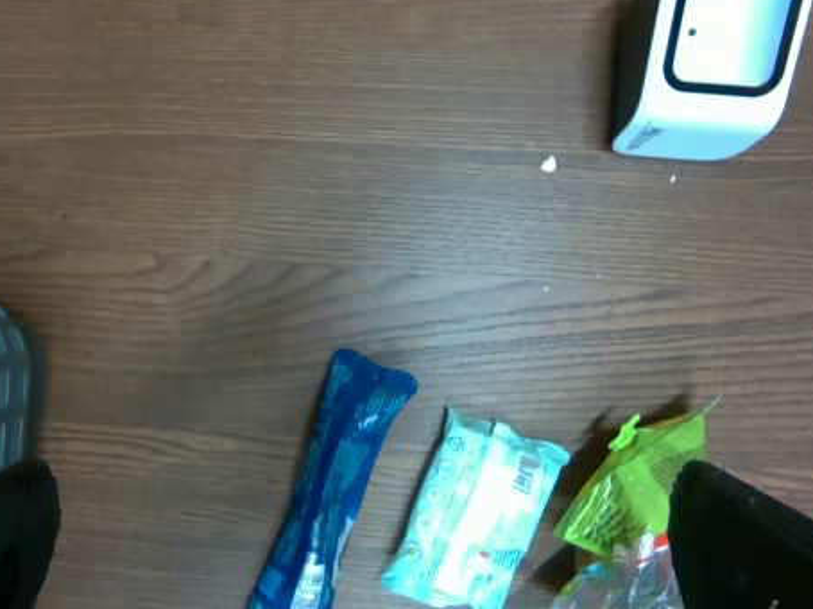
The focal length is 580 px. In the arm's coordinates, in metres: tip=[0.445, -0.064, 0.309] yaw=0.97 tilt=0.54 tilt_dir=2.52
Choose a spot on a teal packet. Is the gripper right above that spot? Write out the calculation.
Teal packet: pixel (493, 471)
Where the gripper would land: (347, 377)
Offset right in the image: about 0.094 m
Offset up in the image: about -0.058 m
Image right, in the arm's axes = (cos(yaw), sin(yaw)) = (cos(0.97), sin(0.97)) = (0.565, 0.825)
Image up, in the arm's axes = (-sin(yaw), cos(yaw)) = (-0.825, 0.565)
Move = offset right * image right + offset up * image up = 0.094 * (0.565, 0.825) + (-0.058) * (-0.825, 0.565) = (0.101, 0.045) m
Goal = tip + move = (0.445, -0.064) + (0.101, 0.045) = (0.546, -0.019) m
Distance to move = sqrt(0.101^2 + 0.045^2) = 0.111 m
Lined up (within 0.02 m)? 0.111 >= 0.02, so no
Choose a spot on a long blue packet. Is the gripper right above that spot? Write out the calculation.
Long blue packet: pixel (371, 391)
Where the gripper would land: (347, 377)
Offset right in the image: about 0.016 m
Offset up in the image: about -0.007 m
Image right, in the arm's axes = (cos(yaw), sin(yaw)) = (cos(0.97), sin(0.97)) = (0.565, 0.825)
Image up, in the arm's axes = (-sin(yaw), cos(yaw)) = (-0.825, 0.565)
Move = offset right * image right + offset up * image up = 0.016 * (0.565, 0.825) + (-0.007) * (-0.825, 0.565) = (0.015, 0.009) m
Goal = tip + move = (0.445, -0.064) + (0.015, 0.009) = (0.460, -0.055) m
Distance to move = sqrt(0.015^2 + 0.009^2) = 0.017 m
Lined up (within 0.02 m)? 0.017 < 0.02, so yes
